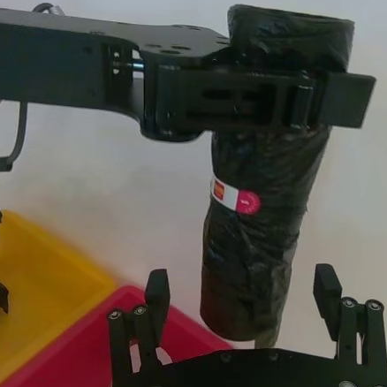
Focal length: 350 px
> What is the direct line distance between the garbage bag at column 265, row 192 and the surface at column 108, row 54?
Approximately 7.3 centimeters.
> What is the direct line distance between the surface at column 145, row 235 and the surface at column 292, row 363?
Approximately 28.7 centimeters.
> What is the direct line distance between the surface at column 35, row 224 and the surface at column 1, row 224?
Approximately 3.7 centimeters.
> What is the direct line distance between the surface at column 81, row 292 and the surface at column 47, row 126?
Approximately 18.8 centimeters.
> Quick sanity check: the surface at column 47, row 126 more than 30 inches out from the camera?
No
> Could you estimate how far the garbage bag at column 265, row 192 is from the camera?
About 13.4 centimeters from the camera.
